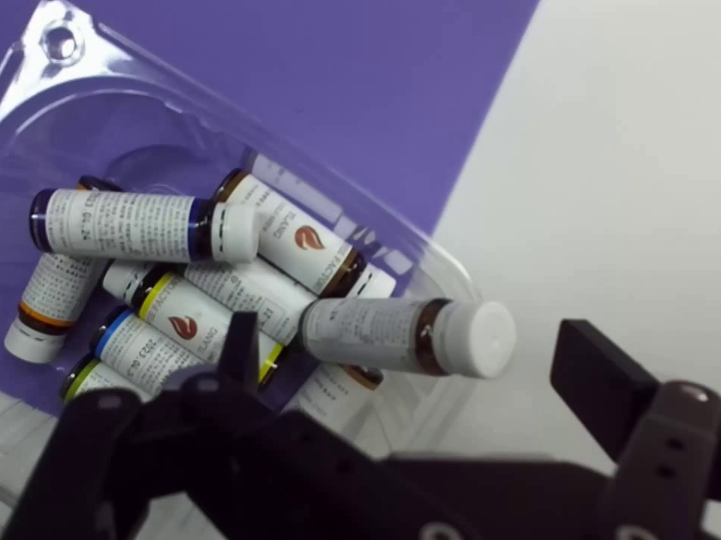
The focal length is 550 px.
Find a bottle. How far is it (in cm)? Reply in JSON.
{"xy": [438, 336], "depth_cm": 15.9}
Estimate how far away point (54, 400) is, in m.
0.256
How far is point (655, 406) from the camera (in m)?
0.109
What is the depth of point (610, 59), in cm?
22.7
